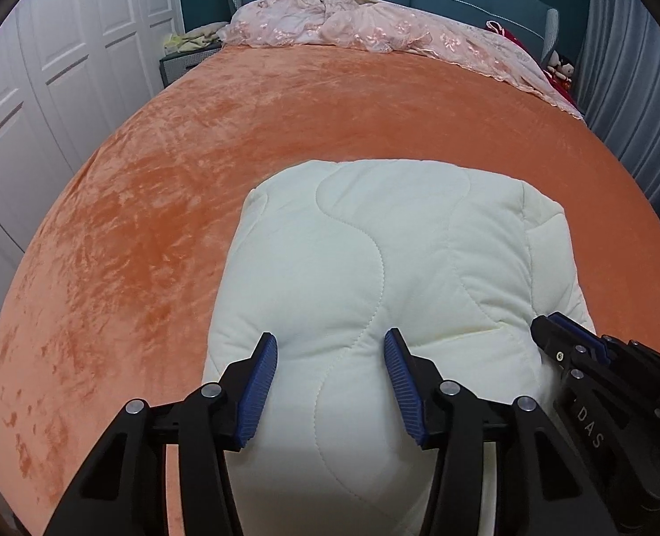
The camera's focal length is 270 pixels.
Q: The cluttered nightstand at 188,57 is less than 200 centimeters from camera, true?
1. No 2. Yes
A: 2
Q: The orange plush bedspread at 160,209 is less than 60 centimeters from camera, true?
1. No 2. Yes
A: 2
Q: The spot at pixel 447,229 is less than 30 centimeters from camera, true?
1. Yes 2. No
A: 1
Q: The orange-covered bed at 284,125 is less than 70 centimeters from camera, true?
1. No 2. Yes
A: 2
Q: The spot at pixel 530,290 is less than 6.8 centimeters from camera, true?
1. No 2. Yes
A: 1
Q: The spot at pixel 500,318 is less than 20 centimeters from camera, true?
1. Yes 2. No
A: 1
